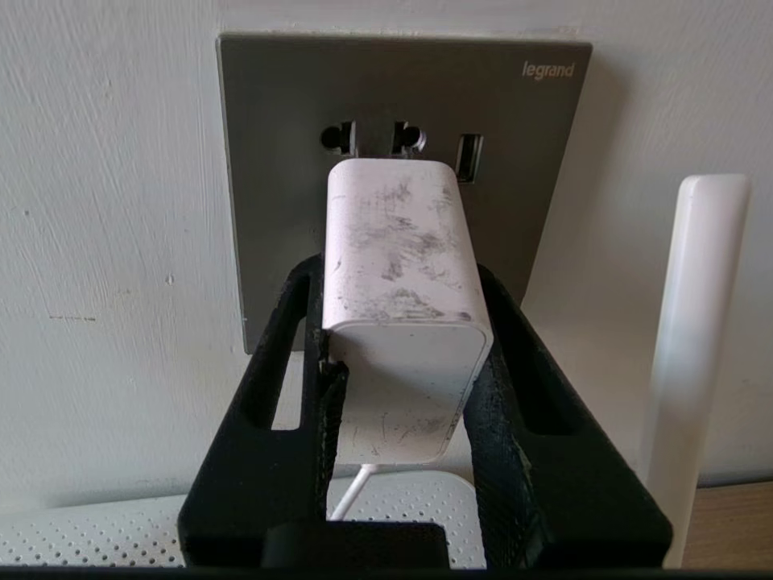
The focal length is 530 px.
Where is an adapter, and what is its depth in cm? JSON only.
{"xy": [398, 266], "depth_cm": 9.9}
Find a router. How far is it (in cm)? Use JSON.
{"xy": [72, 535], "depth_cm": 18.8}
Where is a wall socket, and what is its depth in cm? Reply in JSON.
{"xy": [281, 162], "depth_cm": 13.1}
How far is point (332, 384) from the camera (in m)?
0.094
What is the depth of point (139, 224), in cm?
14.7
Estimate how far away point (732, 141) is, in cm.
15.5
